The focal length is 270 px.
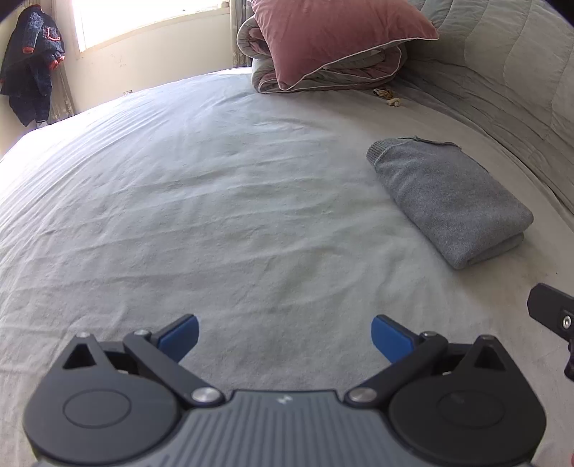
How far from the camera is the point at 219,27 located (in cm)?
156.8

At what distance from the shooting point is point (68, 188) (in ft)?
1.298

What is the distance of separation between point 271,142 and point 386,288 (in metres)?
0.314

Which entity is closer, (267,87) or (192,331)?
(192,331)

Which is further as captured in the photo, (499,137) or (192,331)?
(499,137)

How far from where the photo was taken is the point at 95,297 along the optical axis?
0.225 m

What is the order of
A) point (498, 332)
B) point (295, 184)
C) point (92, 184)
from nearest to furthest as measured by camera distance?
point (498, 332) < point (295, 184) < point (92, 184)

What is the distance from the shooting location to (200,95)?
737 millimetres

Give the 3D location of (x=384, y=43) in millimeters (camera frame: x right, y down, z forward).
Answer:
(221, -465, 430)

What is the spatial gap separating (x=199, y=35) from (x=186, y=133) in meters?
1.954

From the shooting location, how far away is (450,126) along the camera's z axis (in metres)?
0.456

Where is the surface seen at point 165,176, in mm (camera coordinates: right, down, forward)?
(-185, -118, 375)

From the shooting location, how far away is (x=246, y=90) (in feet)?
2.364

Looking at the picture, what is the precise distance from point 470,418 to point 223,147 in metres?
0.459

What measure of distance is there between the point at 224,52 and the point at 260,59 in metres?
1.546

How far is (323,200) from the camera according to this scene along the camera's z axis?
311 mm

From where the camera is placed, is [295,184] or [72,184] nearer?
[295,184]

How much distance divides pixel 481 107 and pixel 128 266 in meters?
0.755

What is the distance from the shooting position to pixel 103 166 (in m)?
0.435

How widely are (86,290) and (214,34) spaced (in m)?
2.313

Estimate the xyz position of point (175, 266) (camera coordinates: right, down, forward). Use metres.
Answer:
(-0.109, 0.013, 0.252)

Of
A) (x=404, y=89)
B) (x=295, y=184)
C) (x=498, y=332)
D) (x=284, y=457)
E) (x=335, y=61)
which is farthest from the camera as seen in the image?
(x=404, y=89)

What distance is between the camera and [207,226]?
0.289 meters
